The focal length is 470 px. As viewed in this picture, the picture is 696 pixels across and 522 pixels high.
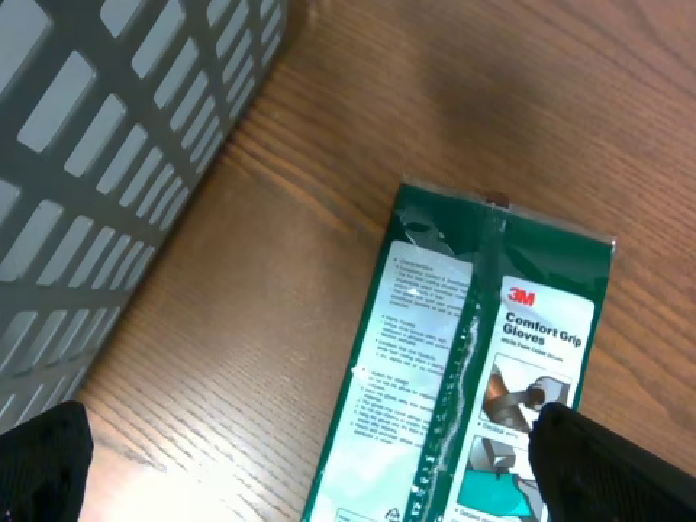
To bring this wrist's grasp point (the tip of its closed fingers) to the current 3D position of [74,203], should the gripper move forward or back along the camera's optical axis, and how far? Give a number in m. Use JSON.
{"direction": "forward", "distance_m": 0.046}

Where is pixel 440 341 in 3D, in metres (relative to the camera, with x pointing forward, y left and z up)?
(0.283, -0.054, -0.047)

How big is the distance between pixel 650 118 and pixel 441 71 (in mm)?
141

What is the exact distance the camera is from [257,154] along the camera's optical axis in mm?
305

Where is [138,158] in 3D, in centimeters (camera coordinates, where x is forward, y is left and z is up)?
(16.5, 7.6, 3.7)

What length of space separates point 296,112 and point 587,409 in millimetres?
261

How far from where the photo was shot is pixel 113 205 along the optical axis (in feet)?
0.549

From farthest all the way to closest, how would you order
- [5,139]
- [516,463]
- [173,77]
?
1. [516,463]
2. [173,77]
3. [5,139]

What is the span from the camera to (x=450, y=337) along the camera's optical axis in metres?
0.283

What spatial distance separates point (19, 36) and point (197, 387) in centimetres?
23.0

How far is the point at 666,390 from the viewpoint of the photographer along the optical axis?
0.302 metres

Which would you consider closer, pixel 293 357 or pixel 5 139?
pixel 5 139

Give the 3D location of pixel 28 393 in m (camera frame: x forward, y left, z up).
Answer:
(0.184, 0.133, -0.055)

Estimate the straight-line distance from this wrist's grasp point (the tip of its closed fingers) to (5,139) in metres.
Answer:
0.093

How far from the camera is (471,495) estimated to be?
0.873 feet

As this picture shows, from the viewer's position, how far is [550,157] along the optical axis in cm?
31.8

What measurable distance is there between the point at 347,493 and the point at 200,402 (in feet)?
0.333

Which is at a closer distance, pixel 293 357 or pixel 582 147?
pixel 293 357

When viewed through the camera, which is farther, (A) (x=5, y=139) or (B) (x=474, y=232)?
(B) (x=474, y=232)

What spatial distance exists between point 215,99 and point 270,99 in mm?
107

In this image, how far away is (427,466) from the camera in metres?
0.270

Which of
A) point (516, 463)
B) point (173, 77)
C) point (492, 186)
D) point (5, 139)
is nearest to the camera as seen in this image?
point (5, 139)

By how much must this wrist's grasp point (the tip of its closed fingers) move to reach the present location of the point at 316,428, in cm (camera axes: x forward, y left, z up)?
(18.9, 1.0, -6.7)

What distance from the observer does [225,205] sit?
0.299m

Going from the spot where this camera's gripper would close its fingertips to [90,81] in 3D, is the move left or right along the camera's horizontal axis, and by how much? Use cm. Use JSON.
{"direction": "left", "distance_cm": 5.9}

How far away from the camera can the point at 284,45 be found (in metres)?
0.317

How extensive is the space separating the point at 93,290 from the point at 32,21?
0.124m
